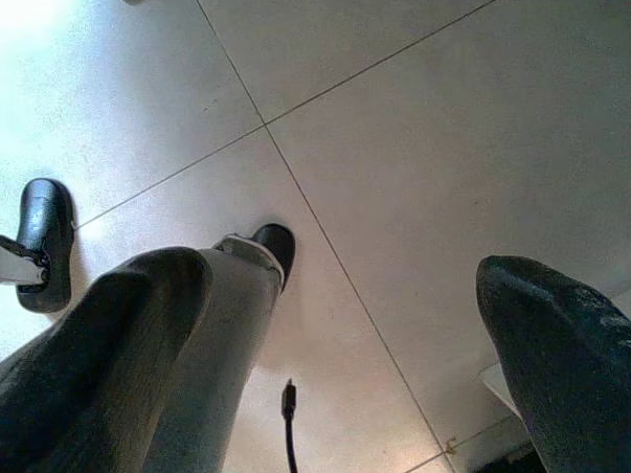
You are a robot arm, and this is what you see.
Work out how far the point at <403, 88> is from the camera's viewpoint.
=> Approximately 603 mm
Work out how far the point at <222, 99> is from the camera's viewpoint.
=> Approximately 603 mm
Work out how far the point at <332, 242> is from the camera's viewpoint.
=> Approximately 621 mm
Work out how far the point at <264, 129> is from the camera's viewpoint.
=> Approximately 606 mm
